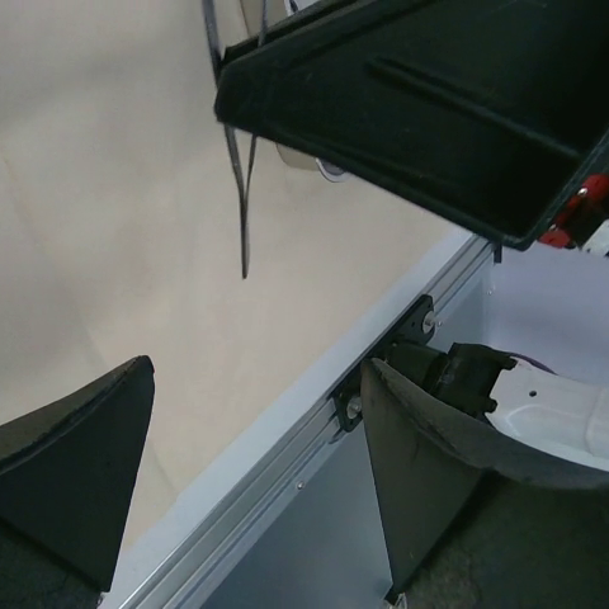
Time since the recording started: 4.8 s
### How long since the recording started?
4.8 s

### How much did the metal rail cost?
Can't tell from the photo

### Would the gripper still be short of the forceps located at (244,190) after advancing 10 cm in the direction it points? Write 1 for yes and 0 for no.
1

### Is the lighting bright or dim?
Somewhat dim

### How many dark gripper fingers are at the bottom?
Two

